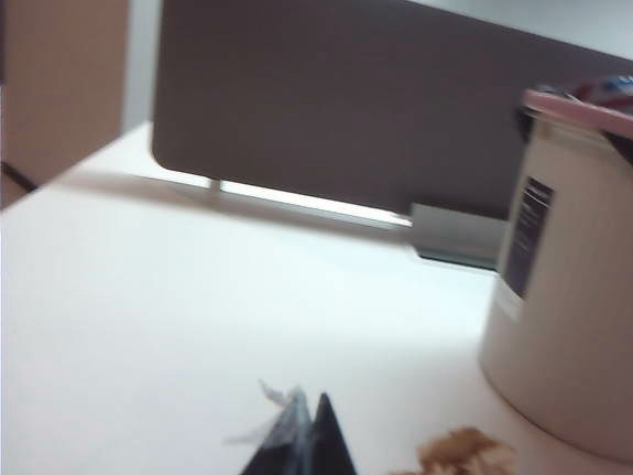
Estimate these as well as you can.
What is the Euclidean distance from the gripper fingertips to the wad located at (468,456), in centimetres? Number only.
27.4

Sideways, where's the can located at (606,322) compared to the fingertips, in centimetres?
19.0 to the right

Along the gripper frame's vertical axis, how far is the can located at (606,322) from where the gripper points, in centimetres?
17.5 down

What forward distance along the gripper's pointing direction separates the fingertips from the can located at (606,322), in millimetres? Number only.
226

